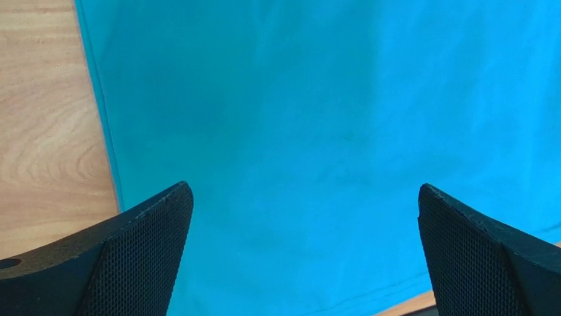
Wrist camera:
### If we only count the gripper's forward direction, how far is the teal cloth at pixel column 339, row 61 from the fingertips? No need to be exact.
12cm

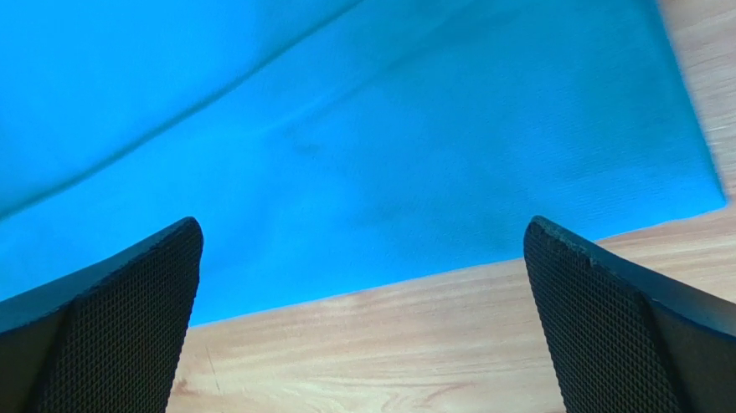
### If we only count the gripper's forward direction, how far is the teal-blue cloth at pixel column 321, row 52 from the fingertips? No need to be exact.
9cm

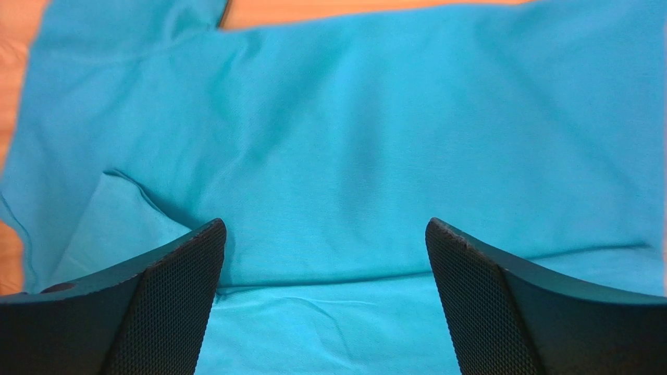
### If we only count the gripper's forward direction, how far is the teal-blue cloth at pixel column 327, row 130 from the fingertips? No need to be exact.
14cm

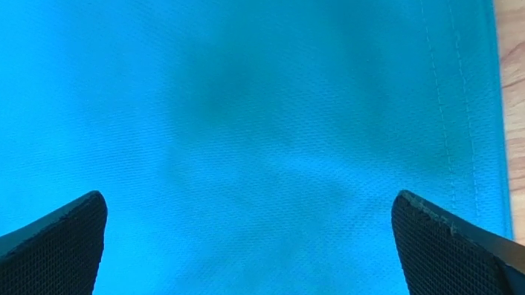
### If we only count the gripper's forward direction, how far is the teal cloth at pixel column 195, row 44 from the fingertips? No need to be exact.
5cm

